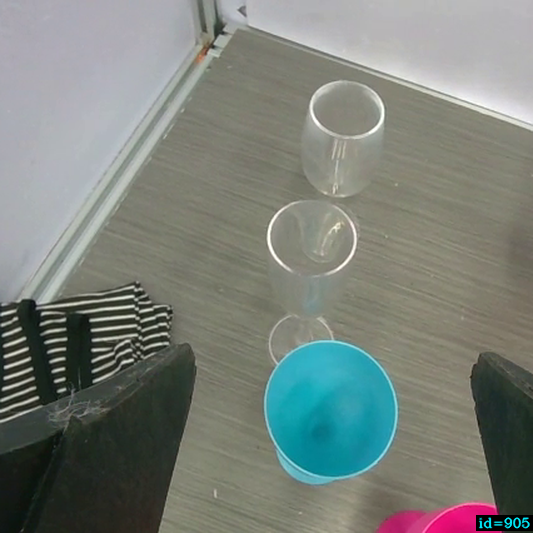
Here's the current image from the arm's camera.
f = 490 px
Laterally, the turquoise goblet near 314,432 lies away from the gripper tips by 0.7 inches left.
